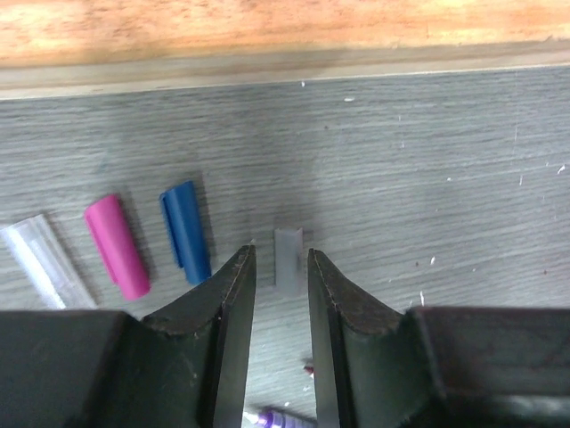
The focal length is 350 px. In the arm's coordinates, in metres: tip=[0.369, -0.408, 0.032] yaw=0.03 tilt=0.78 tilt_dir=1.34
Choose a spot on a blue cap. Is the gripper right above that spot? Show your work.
Blue cap: pixel (179, 204)
Where the gripper would land: (275, 250)
Offset right in the picture ≈ -0.040 m
Offset up in the picture ≈ 0.022 m
Picture right, in the arm's axes = (cos(yaw), sin(yaw)) = (cos(0.03), sin(0.03)) = (1.000, 0.030)
Picture up, in the arm's axes = (-sin(yaw), cos(yaw)) = (-0.030, 1.000)
Move = offset right * picture right + offset up * picture up = -0.040 * (1.000, 0.030) + 0.022 * (-0.030, 1.000) = (-0.041, 0.021) m
Target = tip + move = (0.369, -0.408) + (-0.041, 0.021) = (0.328, -0.387) m
Distance to move = sqrt((-0.041)^2 + 0.021^2) = 0.046 m
Lined up (within 0.02 m)? 0.046 >= 0.02, so no
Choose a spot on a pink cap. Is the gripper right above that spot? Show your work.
Pink cap: pixel (103, 216)
Where the gripper would land: (275, 250)
Offset right in the picture ≈ -0.068 m
Offset up in the picture ≈ 0.018 m
Picture right, in the arm's axes = (cos(yaw), sin(yaw)) = (cos(0.03), sin(0.03)) = (1.000, 0.030)
Picture up, in the arm's axes = (-sin(yaw), cos(yaw)) = (-0.030, 1.000)
Move = offset right * picture right + offset up * picture up = -0.068 * (1.000, 0.030) + 0.018 * (-0.030, 1.000) = (-0.069, 0.016) m
Target = tip + move = (0.369, -0.408) + (-0.069, 0.016) = (0.300, -0.392) m
Distance to move = sqrt((-0.069)^2 + 0.016^2) = 0.071 m
Lined up (within 0.02 m)? 0.071 >= 0.02, so no
